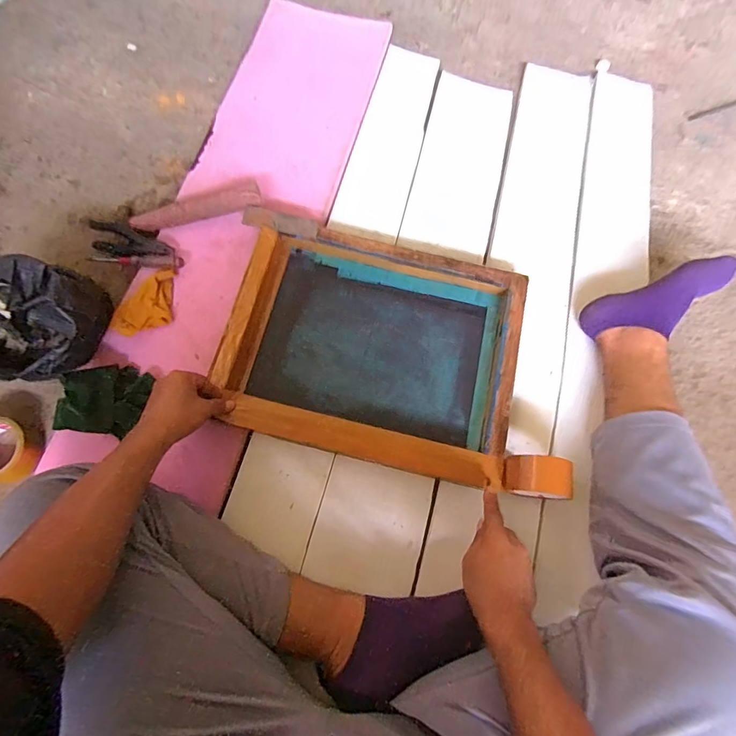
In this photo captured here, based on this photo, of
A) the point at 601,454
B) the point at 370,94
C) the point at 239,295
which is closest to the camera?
the point at 601,454

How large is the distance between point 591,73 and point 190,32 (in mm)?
833

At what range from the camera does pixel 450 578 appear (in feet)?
1.977

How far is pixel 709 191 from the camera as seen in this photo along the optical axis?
82.5 cm

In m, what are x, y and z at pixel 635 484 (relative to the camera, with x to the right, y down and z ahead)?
(0.351, 0.153, 0.560)

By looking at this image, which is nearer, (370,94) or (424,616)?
(424,616)

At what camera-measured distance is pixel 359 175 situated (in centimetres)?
79.7

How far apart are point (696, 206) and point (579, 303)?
34.8 centimetres

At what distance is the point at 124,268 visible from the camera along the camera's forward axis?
0.712 metres

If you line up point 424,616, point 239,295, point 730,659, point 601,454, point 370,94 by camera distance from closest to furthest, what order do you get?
point 730,659 < point 424,616 < point 601,454 < point 239,295 < point 370,94

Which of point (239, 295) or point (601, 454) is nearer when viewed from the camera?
point (601, 454)

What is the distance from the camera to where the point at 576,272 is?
0.749m

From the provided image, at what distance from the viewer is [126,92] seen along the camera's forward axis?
83.6 cm

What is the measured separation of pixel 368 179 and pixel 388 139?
0.332ft

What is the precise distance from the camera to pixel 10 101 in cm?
80.0

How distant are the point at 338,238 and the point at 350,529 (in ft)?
1.532

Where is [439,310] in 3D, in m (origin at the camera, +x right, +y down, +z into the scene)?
(0.120, -0.098, 0.723)

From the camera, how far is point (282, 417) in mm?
650

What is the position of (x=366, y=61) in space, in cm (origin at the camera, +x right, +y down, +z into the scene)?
(-0.4, -61.6, 85.8)

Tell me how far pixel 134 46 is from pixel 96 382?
0.709 meters

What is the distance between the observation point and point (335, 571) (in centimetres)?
60.3

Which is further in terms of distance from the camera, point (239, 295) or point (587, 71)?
point (587, 71)

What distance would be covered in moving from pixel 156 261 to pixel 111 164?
0.243m
